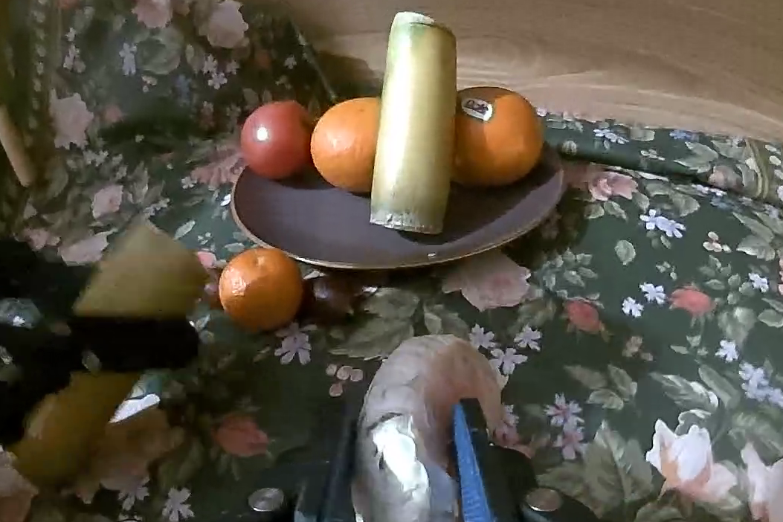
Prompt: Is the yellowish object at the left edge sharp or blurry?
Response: It is blurry.

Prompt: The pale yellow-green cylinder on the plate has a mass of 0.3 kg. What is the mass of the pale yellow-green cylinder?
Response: 0.3 kg

Prompt: Give me the depth of the yellowish-green cut cane segment at (416, 122).
Response: 20.6 cm, roughly.

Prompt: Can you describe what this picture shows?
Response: A gripper's jaws are in front of a dark plate with orange fruits, a red fruit and a pale yellow-green cylinder, all on a floral cloth.

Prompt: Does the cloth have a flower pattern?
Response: Yes, it does.

